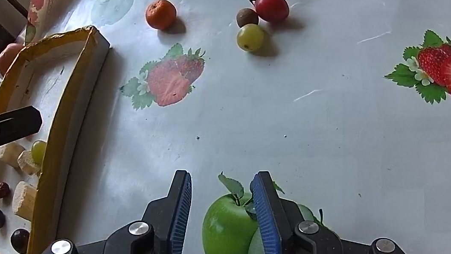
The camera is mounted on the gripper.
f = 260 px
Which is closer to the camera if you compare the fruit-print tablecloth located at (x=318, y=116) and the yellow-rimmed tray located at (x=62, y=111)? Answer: The fruit-print tablecloth.
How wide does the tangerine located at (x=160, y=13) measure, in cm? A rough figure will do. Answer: Roughly 4 cm.
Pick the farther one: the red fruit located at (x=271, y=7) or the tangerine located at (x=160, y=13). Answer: The tangerine.
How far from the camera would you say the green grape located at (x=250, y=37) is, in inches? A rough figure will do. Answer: Roughly 9 in.
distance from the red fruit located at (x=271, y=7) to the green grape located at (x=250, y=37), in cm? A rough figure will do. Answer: Roughly 4 cm.
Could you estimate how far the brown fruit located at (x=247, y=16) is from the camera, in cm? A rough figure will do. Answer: Roughly 23 cm.
